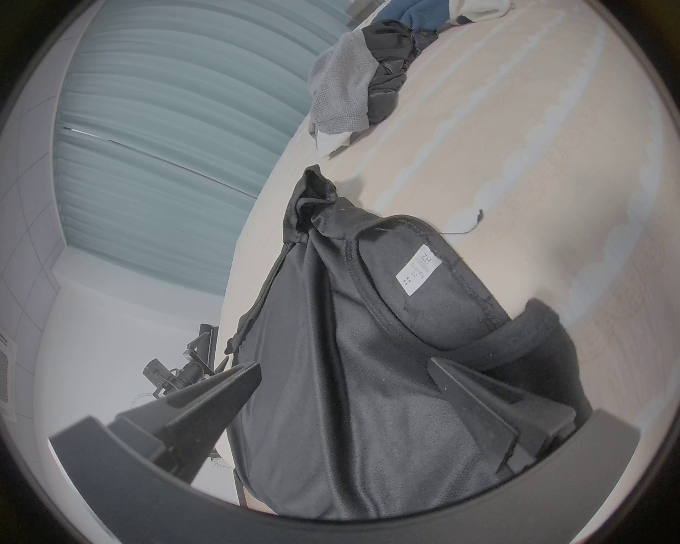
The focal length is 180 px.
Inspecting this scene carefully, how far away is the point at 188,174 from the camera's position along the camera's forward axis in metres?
1.12

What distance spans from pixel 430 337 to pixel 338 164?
269 mm

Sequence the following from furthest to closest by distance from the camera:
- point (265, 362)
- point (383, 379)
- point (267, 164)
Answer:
1. point (267, 164)
2. point (265, 362)
3. point (383, 379)

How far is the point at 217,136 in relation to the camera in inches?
39.52

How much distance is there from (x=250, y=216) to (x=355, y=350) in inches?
47.57

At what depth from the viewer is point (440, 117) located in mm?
128

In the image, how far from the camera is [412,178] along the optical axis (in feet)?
0.46

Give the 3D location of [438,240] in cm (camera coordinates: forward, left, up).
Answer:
(10.7, -6.3, 2.0)

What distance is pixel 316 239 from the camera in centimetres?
19.7

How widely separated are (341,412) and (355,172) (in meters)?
0.25

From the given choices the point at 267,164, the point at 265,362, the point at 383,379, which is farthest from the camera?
the point at 267,164

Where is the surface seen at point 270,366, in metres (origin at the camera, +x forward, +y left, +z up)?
(0.250, 0.105, -0.142)

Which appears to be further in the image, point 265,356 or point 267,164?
point 267,164

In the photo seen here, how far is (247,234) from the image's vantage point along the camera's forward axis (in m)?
0.95

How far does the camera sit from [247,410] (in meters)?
0.28

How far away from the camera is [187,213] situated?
136.0cm

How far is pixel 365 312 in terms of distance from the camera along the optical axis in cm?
14.2

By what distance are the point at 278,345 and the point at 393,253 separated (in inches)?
7.99

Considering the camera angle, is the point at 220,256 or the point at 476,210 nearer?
the point at 476,210

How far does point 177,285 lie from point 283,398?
107.61 inches

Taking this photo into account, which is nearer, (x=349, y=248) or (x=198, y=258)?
(x=349, y=248)

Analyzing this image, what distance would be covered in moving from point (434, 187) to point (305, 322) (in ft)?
0.59

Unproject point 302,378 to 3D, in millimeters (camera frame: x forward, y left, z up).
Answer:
(174, 39, -111)
